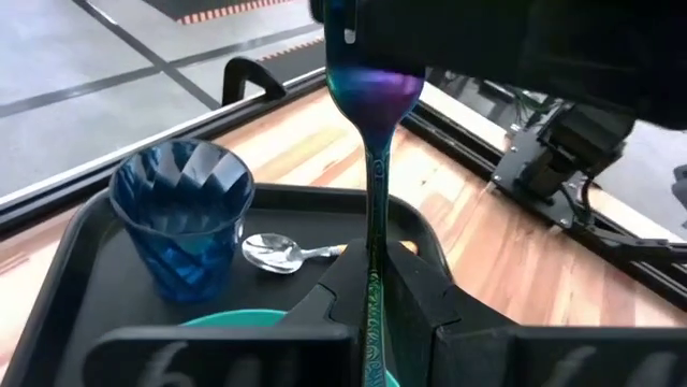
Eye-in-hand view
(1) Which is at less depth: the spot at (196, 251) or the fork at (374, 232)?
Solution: the fork at (374, 232)
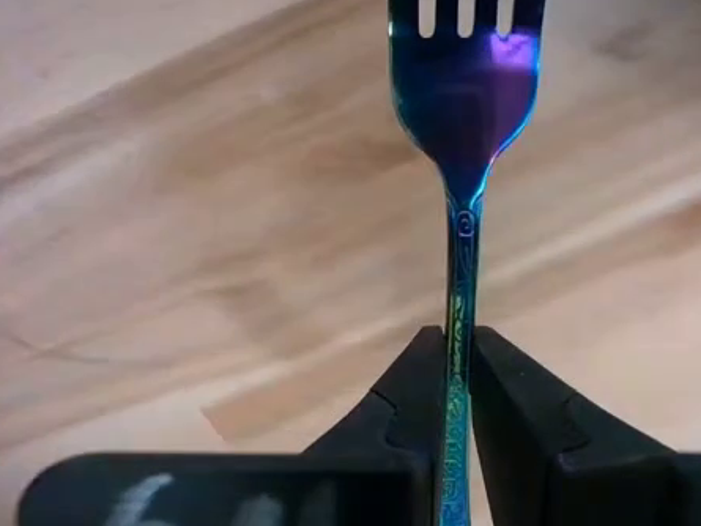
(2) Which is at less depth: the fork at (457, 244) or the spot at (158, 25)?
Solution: the fork at (457, 244)
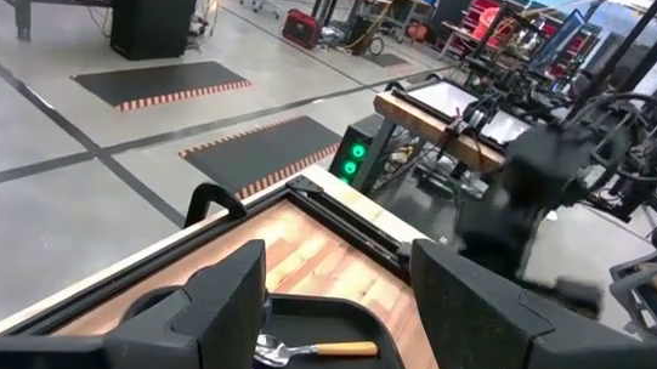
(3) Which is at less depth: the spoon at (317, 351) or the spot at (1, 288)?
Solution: the spoon at (317, 351)
